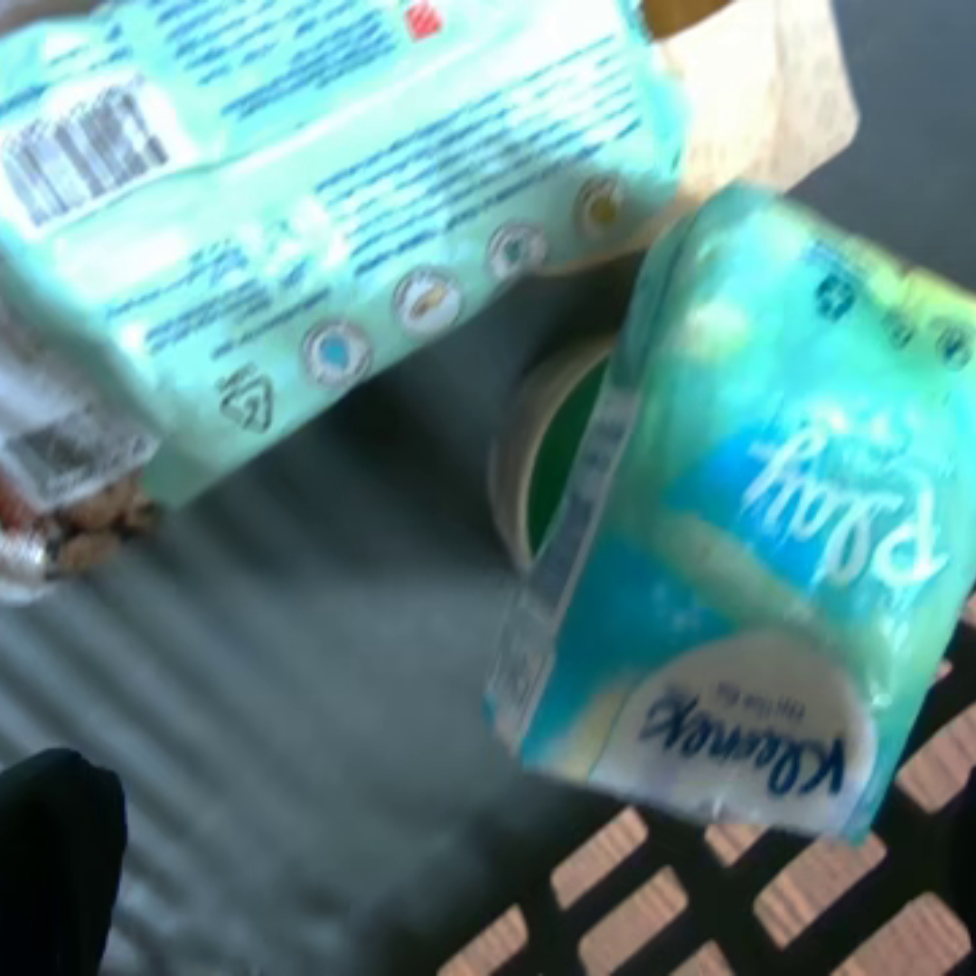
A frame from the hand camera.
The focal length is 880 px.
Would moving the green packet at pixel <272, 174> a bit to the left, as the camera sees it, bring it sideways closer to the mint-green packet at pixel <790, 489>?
no
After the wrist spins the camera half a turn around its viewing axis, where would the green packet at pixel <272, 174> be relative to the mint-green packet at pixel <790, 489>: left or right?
right
